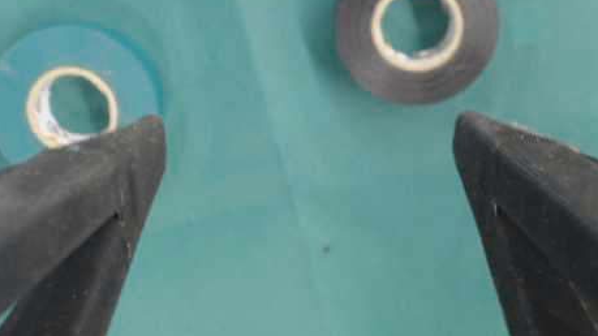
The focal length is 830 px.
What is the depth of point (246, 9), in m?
0.35
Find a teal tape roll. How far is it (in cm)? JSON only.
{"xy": [95, 54], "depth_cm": 34.1}
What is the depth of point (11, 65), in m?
0.34
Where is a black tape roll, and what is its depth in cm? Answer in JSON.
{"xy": [434, 73], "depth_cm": 34.4}
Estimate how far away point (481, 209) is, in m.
0.15
